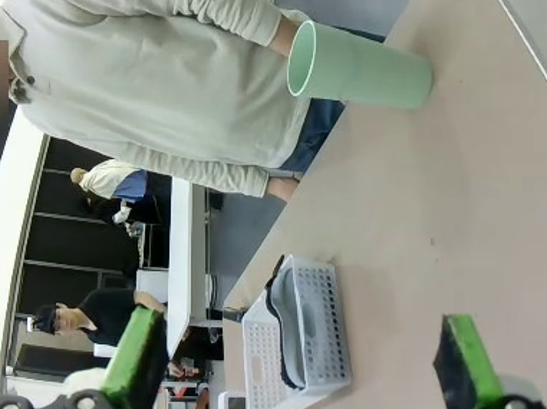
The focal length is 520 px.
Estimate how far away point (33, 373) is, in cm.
588.3
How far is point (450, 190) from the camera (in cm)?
53.8
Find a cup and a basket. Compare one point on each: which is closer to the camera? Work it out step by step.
Cup: at (365, 73), depth ≈ 56.2 cm
Basket: at (316, 342), depth ≈ 69.7 cm
Comparison: 56.2 < 69.7
Answer: cup
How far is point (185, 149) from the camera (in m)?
1.007
